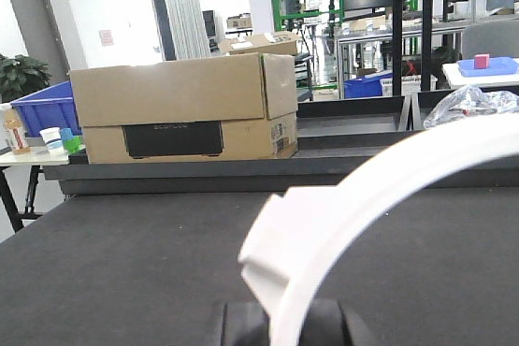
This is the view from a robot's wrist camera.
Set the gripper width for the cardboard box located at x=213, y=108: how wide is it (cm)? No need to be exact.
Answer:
22 centimetres
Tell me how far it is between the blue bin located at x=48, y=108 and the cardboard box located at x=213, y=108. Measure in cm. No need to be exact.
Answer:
104 centimetres
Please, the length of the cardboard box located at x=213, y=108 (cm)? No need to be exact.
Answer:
51 centimetres
